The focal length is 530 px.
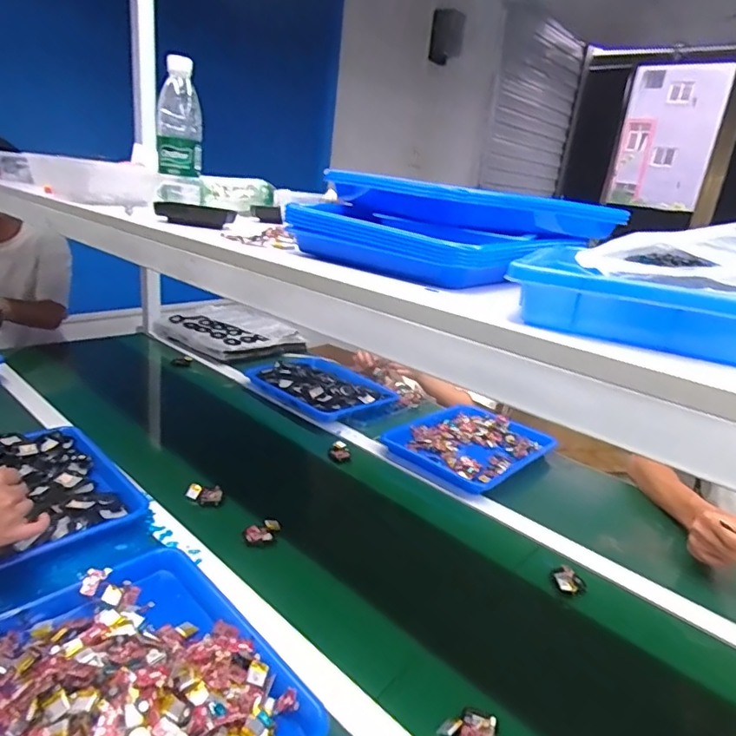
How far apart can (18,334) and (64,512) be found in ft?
2.921

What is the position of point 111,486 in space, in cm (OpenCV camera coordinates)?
(-38.9, 18.0, 80.5)

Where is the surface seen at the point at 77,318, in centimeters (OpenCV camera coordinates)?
(-103.0, -17.7, 188.4)

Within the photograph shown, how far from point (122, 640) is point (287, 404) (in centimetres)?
65.7

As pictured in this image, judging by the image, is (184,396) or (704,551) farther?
(184,396)

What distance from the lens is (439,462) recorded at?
3.166 feet

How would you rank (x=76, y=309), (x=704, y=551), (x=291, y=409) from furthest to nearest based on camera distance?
1. (x=76, y=309)
2. (x=291, y=409)
3. (x=704, y=551)

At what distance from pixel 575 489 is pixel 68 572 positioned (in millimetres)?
830

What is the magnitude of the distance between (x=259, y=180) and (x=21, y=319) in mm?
814

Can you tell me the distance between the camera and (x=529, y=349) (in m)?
0.378

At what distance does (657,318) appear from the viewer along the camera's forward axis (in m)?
0.350

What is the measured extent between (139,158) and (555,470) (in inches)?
43.94

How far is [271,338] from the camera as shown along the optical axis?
4.705ft

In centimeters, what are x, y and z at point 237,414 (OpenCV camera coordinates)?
(-34.3, 12.2, 139.3)

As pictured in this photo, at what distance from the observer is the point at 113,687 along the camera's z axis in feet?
1.558

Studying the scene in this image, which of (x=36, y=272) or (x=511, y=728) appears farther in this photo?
(x=36, y=272)

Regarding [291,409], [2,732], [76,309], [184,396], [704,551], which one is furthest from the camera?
[76,309]

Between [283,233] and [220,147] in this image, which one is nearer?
[283,233]

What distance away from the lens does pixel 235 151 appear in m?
0.880

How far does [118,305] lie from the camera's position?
1939 millimetres

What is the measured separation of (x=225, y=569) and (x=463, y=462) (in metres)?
0.454

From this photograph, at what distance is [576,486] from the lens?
1.001 meters

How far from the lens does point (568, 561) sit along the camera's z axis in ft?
2.504
